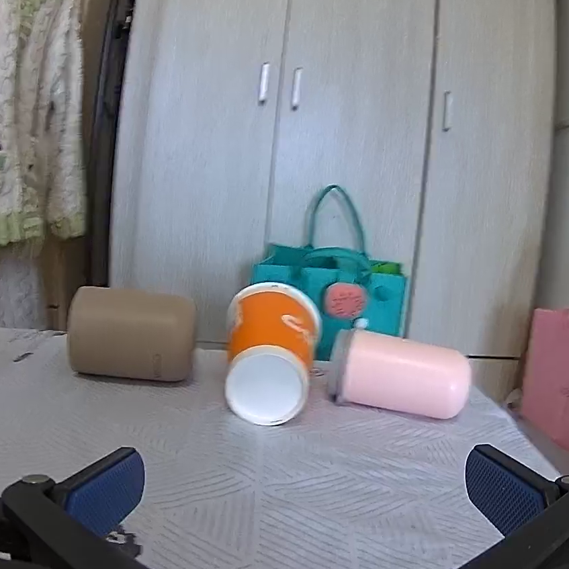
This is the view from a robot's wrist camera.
1. Versus the brown tumbler near (131, 334), is the pink tumbler near (402, 367) further right or further left in the image? Format: JSON
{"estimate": "right"}
2. With the orange paper cup as the reference, is the brown tumbler near (131, 334) to its left or right in the image? Format: JSON
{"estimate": "left"}
3. The gripper's maximum opening is 90 millimetres. Is the pink tumbler near (402, 367) too wide to go between the fingers? Format: JSON
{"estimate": false}
